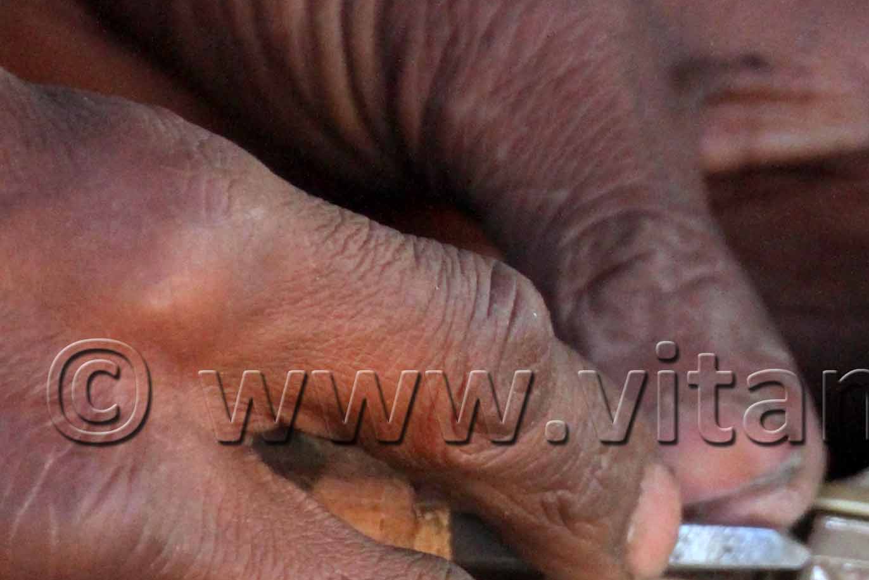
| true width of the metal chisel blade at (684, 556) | 0.5 cm |
